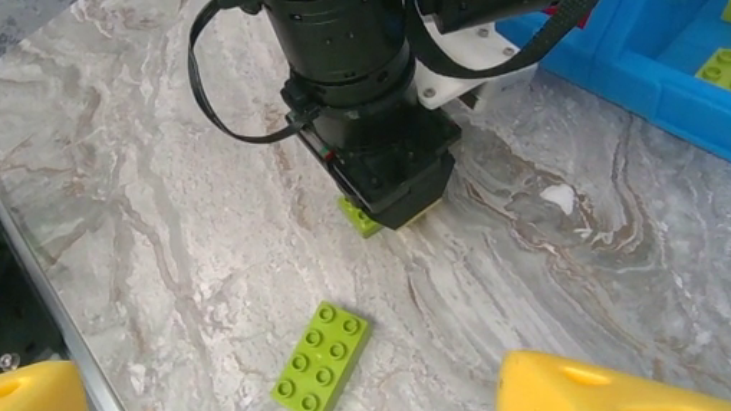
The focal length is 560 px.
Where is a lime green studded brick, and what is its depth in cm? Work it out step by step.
Location: (318, 370)
Endpoints: (294, 349), (348, 376)
Size in pixels = sqrt((348 - 294)^2 + (376 - 349)^2) = 60 px
True size: about 3.4 cm
Distance = focal length * true size / size in pixels = 560 * 3.4 / 60 = 31.7 cm
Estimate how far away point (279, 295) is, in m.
0.368
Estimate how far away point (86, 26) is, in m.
0.595
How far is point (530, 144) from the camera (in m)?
0.378
